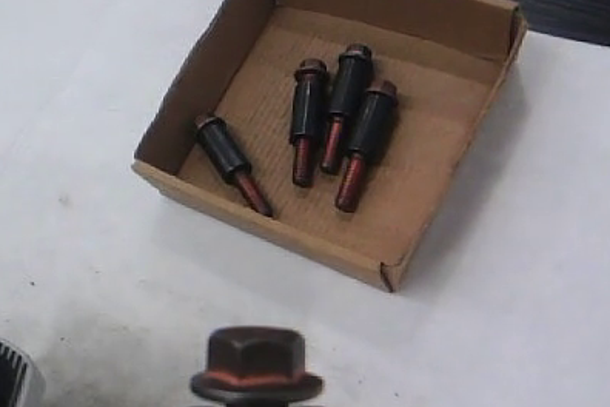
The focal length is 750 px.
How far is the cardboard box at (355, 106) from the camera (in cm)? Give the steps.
Physical size ≈ 16.0 cm
Edge pixels: (207, 31), (458, 159)
Size in pixels = sqrt((458 - 207)^2 + (159 - 31)^2) = 282 px
Distance from the camera = focal length * physical size / size in pixels = 750 * 16.0 / 282 = 42.6 cm
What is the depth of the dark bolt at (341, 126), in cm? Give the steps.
Physical size ≈ 7.6 cm
Edge pixels: (331, 173), (360, 45)
Size in pixels = sqrt((360 - 331)^2 + (173 - 45)^2) = 131 px
Distance from the camera = focal length * physical size / size in pixels = 750 * 7.6 / 131 = 43.5 cm
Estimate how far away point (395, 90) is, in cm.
41.1
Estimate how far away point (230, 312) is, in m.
0.40
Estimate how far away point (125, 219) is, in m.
0.44
